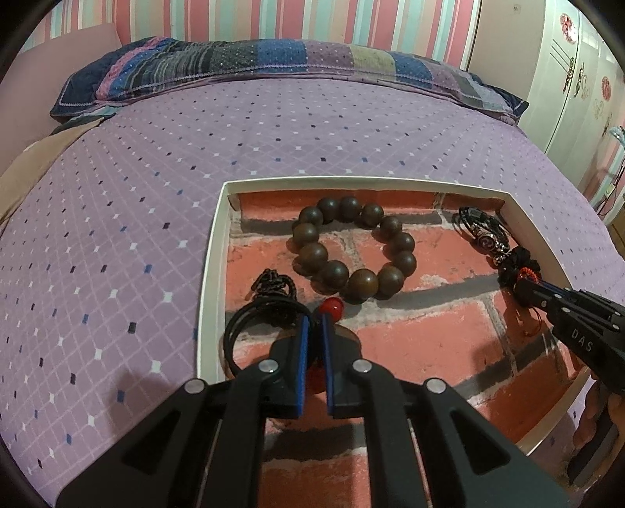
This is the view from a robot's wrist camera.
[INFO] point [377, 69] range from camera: 63 centimetres
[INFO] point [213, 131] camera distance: 32 centimetres
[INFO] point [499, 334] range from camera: 14 centimetres
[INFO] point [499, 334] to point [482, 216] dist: 14 centimetres
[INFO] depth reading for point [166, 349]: 12 centimetres
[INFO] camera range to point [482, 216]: 22 centimetres
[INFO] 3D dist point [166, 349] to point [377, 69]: 93 centimetres
